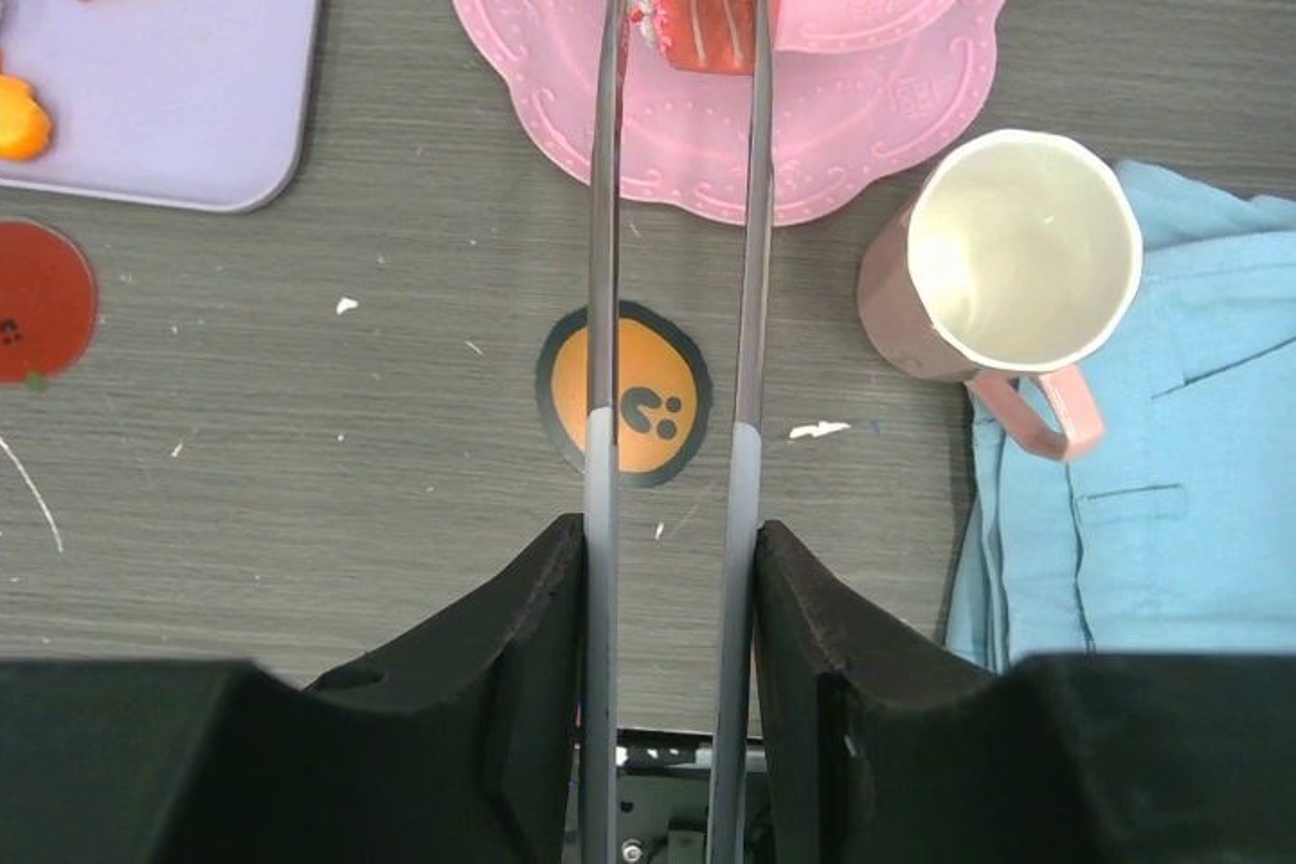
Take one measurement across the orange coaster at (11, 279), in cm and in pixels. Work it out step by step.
Real span: about 7.7 cm
Edge pixels: (13, 220), (13, 382)
Span in pixels = 382 - 220 = 162 px
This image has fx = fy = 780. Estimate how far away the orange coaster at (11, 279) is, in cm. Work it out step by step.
Depth = focal length * real span / span in pixels = 780 * 7.7 / 162 = 37.1 cm
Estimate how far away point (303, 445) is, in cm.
37.1
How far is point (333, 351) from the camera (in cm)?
37.1
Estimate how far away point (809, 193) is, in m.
0.359
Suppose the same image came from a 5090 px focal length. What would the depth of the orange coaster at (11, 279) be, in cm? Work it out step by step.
Depth = focal length * real span / span in pixels = 5090 * 7.7 / 162 = 241.9 cm
